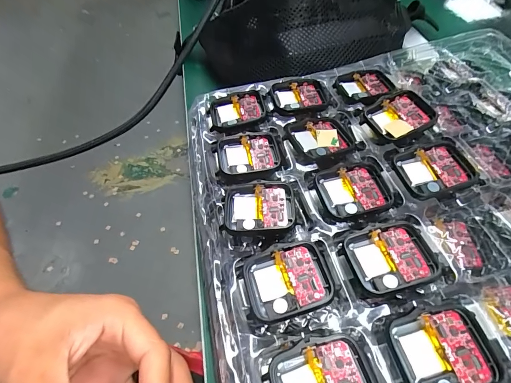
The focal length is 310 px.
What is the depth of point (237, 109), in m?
0.245
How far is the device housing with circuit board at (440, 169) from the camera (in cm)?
20.4
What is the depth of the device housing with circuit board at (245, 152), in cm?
22.6
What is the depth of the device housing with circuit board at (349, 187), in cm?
20.0
